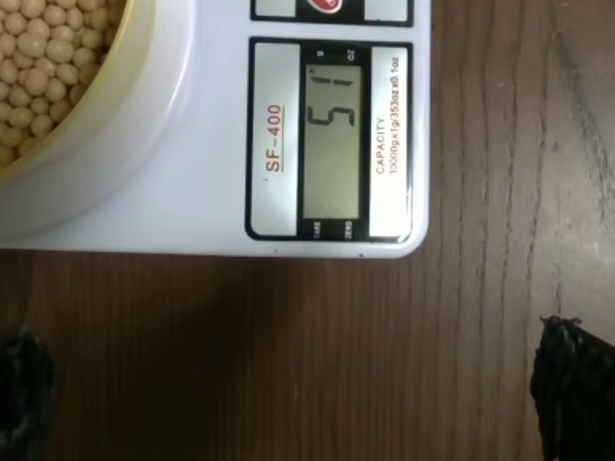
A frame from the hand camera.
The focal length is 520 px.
**How long is the display?
A: 5.2 centimeters
B: 9.6 centimeters
C: 2.8 centimeters
D: 1.5 centimeters**
A: 5.2 centimeters

**Looking at the picture, what's the actual width of the display (centimetres)?**
1.8 centimeters.

**How far is the display from me, looking through this camera?
A: 7.3 centimeters
B: 4.7 centimeters
C: 17.6 centimeters
D: 11.3 centimeters**
C: 17.6 centimeters

